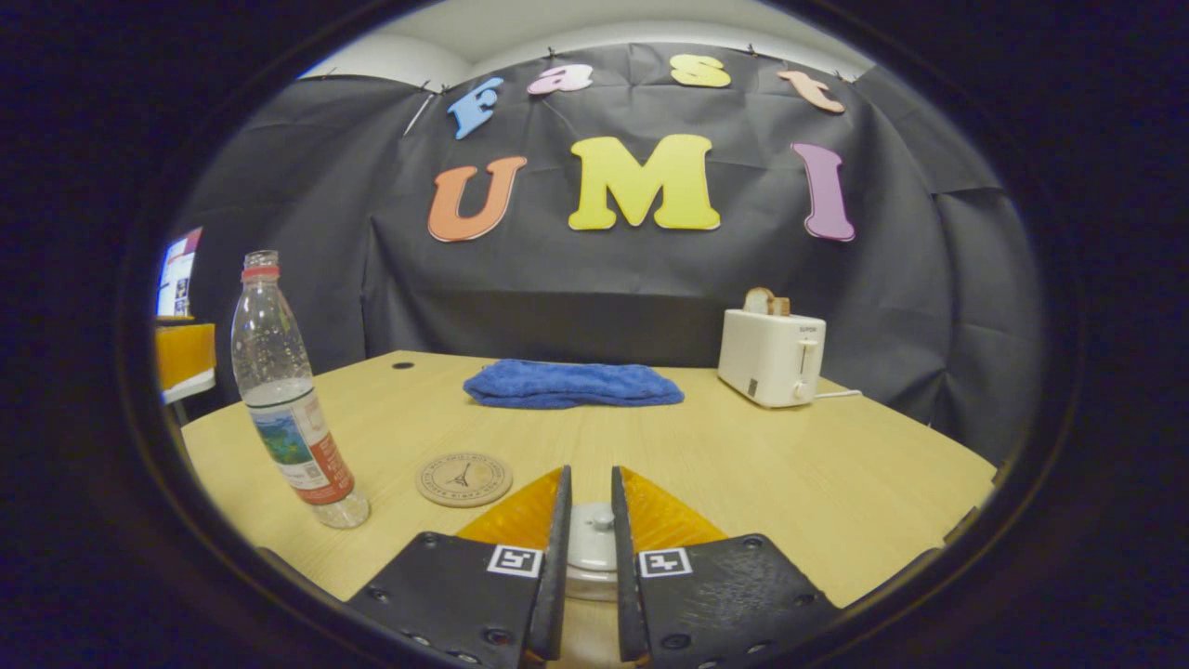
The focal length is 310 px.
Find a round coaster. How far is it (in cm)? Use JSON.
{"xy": [463, 478], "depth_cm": 23.6}
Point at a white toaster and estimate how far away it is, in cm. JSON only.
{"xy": [771, 358], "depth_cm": 42.7}
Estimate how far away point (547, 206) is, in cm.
68.5
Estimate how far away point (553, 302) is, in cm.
73.6
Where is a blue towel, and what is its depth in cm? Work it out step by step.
Location: (574, 383)
Edges: (465, 382), (681, 391)
Apparent size = sqrt((681 - 465)^2 + (391 - 382)^2) = 216 px
Real size ≈ 35.7 cm
Distance = focal length * real size / apparent size = 310 * 35.7 / 216 = 51.2 cm
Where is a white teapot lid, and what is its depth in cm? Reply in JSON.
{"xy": [591, 550], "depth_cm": 8.7}
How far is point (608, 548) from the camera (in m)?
0.088
